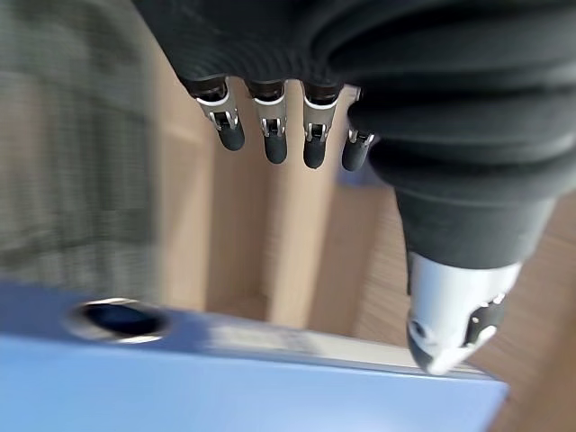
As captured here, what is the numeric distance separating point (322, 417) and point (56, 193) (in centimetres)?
66.4

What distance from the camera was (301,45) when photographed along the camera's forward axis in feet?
0.197

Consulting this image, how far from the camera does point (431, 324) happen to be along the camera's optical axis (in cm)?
7.2

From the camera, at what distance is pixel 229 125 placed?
164mm

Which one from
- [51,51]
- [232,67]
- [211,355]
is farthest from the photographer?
[51,51]

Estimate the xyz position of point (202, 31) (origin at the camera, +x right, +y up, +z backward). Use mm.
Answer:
(-21, 46, -65)

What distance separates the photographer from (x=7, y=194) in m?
0.505

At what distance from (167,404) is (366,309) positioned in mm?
579

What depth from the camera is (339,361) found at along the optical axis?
0.444 feet

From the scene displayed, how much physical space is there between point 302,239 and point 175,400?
1.085 feet

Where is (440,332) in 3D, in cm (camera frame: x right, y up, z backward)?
(3.8, -2.6, -7.2)

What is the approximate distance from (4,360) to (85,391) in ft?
0.081

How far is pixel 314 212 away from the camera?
1.356 feet

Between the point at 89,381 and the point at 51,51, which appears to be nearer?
the point at 89,381

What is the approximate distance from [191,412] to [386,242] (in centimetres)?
54.4

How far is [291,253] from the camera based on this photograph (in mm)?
448

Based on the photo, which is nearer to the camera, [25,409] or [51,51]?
[25,409]

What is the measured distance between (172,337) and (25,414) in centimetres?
4.7

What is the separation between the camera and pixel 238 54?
0.231ft

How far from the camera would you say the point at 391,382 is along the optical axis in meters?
0.148

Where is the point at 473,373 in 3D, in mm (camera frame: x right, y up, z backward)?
(122, -96, -190)

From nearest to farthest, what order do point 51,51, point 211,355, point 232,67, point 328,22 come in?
point 328,22 → point 232,67 → point 211,355 → point 51,51

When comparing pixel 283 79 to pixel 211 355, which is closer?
pixel 283 79
